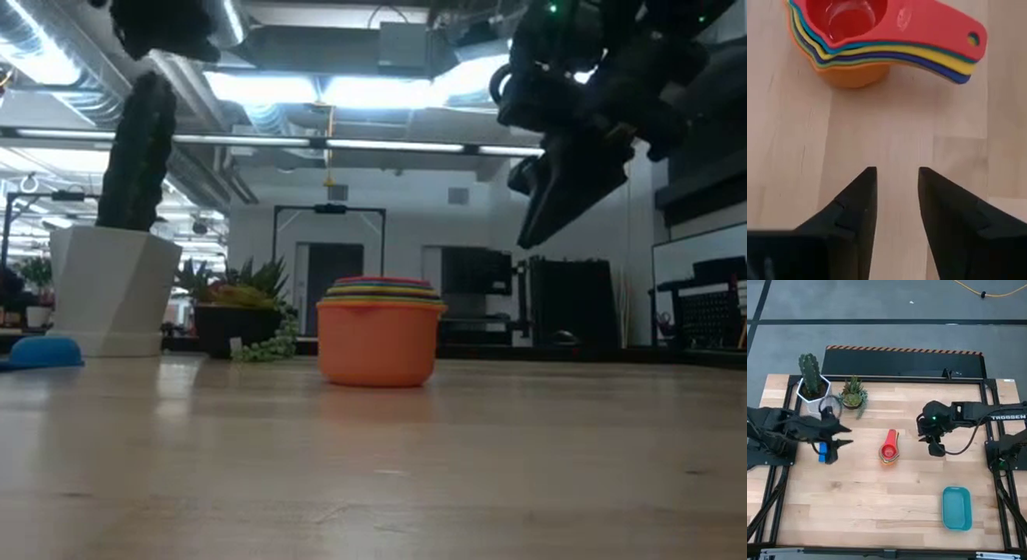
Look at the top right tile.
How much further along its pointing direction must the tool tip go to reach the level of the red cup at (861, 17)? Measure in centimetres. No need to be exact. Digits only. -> 12
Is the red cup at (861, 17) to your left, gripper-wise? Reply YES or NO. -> YES
